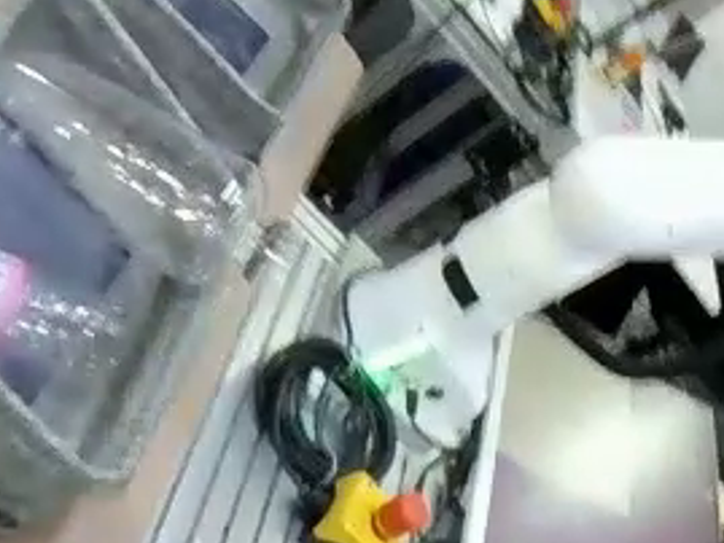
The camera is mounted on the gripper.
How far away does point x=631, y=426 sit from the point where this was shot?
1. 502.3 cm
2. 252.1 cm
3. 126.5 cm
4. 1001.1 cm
3
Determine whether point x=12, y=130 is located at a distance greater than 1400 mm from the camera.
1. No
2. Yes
1
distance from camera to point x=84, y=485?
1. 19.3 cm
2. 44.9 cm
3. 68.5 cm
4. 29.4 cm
2
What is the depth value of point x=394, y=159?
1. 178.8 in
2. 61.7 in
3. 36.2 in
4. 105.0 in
4
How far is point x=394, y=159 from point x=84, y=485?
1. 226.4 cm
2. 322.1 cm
1
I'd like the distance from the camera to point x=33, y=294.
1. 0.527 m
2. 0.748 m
1
